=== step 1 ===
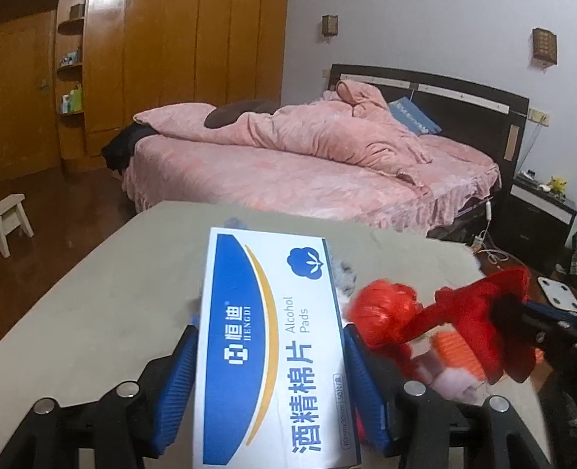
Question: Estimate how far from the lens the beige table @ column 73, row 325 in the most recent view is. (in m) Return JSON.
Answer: {"result_m": 0.244}

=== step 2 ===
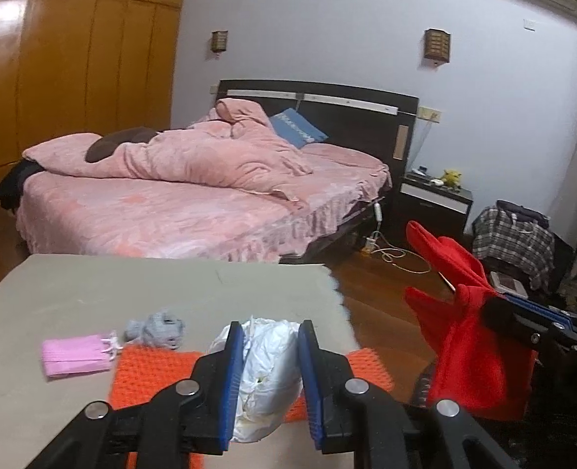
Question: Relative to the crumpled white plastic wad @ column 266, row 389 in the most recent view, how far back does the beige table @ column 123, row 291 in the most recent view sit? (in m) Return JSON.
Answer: {"result_m": 0.290}

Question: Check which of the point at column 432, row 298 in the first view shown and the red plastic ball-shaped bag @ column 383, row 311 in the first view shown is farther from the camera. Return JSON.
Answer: {"result": "point at column 432, row 298 in the first view shown"}

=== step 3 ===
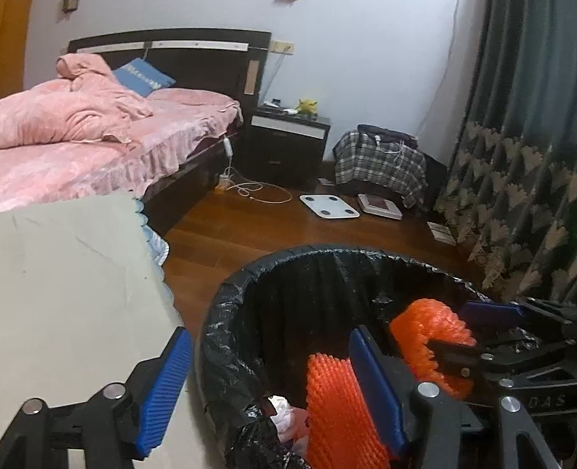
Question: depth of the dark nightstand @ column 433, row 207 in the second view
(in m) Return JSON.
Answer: {"result_m": 1.745}

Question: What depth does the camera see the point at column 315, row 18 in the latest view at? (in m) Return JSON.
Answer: {"result_m": 1.738}

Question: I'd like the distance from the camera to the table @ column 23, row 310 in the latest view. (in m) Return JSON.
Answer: {"result_m": 0.190}

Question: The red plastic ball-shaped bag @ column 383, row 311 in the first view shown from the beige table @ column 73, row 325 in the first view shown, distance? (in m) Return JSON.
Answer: {"result_m": 0.300}

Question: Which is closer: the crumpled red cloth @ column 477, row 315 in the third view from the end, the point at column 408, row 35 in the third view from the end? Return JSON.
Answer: {"result": "crumpled red cloth @ column 477, row 315 in the third view from the end"}

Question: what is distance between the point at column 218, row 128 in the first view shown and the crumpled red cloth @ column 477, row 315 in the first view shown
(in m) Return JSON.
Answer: {"result_m": 1.294}

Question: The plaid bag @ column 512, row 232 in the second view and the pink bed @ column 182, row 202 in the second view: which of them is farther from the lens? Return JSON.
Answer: {"result": "plaid bag"}

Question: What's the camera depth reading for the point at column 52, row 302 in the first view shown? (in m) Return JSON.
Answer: {"result_m": 0.267}

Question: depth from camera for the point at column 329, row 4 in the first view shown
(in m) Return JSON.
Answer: {"result_m": 2.525}

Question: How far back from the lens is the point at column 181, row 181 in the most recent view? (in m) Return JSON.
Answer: {"result_m": 1.223}

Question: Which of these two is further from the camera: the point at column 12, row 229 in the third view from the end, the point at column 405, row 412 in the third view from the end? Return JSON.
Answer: {"result": "point at column 12, row 229 in the third view from the end"}

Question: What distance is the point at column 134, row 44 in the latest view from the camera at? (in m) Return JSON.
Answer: {"result_m": 1.847}

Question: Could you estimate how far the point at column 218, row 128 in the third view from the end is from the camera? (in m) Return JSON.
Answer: {"result_m": 1.258}

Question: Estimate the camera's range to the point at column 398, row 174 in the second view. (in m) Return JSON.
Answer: {"result_m": 2.102}

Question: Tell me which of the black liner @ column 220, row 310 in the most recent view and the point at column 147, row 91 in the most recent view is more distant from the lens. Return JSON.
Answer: {"result": "point at column 147, row 91 in the most recent view"}

